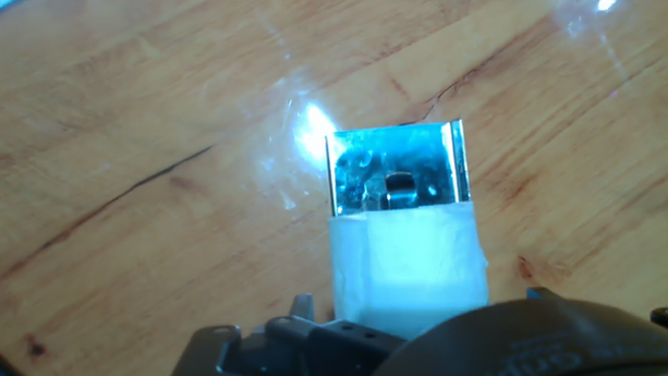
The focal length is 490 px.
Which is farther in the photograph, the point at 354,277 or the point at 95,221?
the point at 95,221

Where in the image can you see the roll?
[409, 265]

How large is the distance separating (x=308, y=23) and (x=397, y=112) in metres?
0.097

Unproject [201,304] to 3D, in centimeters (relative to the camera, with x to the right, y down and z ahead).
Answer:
(-9.9, 8.7, 36.8)

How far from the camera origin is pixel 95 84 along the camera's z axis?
1.248ft

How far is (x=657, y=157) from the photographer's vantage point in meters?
0.377

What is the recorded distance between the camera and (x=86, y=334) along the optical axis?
0.366m

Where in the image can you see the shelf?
(400,167)

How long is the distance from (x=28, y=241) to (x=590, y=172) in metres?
0.426

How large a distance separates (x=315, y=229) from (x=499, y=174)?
14.6 cm

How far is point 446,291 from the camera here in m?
0.257

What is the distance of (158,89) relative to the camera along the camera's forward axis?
38.0 centimetres

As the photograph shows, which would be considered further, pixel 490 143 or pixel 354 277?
pixel 490 143

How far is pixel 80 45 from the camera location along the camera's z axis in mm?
382

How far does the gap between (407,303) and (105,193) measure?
0.249m

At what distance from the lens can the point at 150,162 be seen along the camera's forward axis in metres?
0.376

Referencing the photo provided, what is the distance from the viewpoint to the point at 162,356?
0.365 m

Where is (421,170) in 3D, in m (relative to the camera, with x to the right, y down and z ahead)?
(0.066, -0.013, 0.371)
